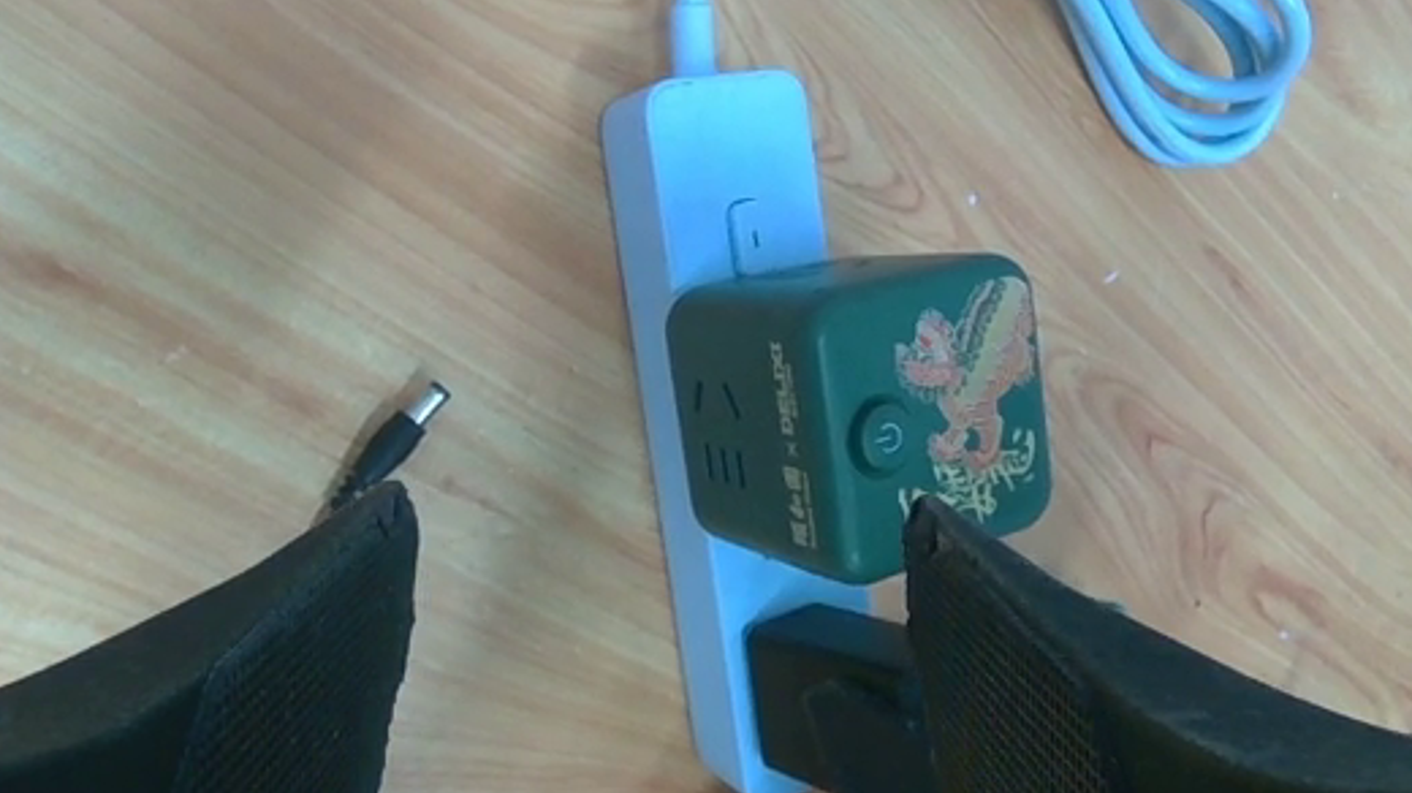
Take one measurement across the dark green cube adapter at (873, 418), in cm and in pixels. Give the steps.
Actual span ≈ 7.5 cm
Edge pixels: (682, 440), (1043, 400)
Span in pixels = √((1043 - 682)² + (440 - 400)²) = 363 px
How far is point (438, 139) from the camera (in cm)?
26.1
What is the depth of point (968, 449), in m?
0.225
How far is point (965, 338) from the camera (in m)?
0.223
